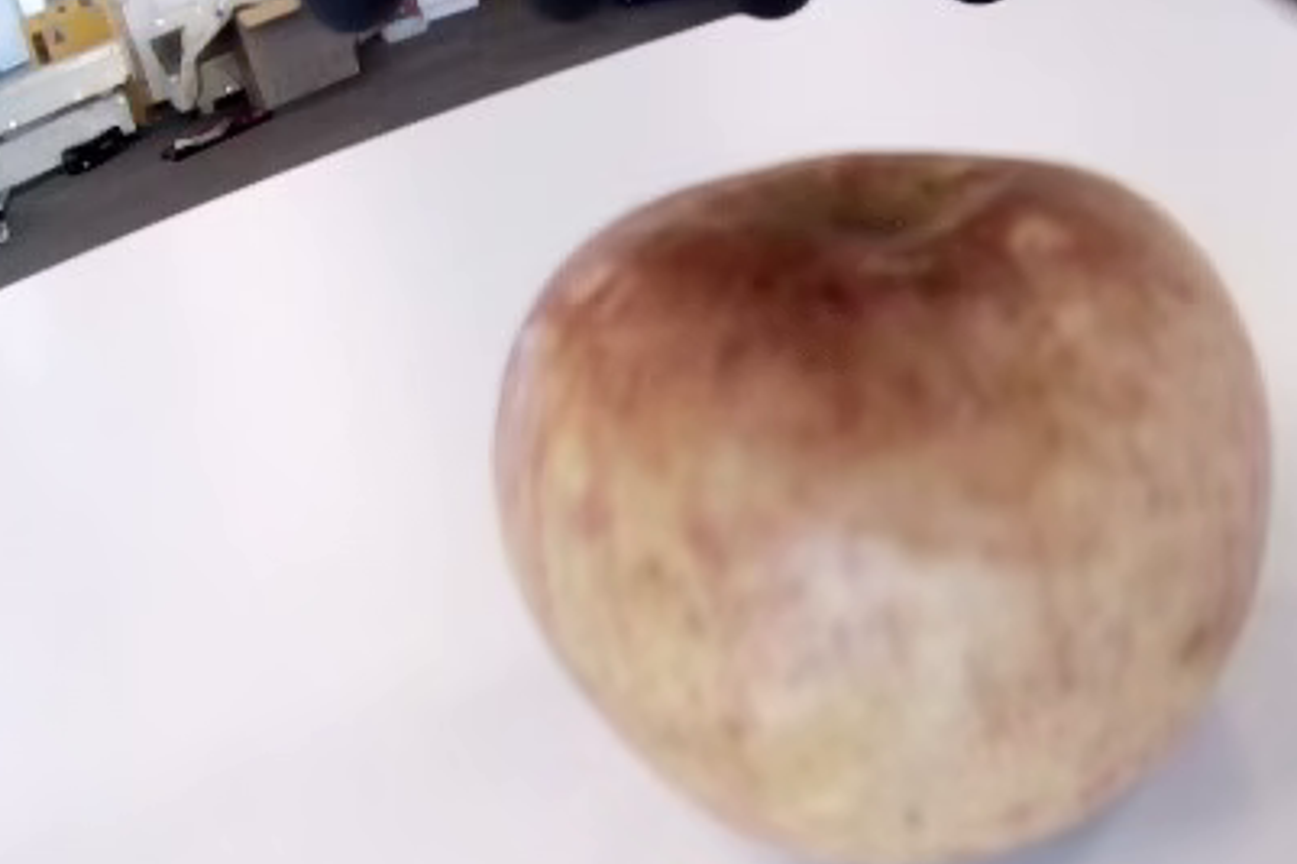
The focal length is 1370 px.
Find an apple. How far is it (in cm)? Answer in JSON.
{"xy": [881, 499], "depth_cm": 9.8}
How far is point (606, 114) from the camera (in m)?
0.483
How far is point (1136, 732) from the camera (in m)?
0.109
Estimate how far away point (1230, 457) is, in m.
0.109
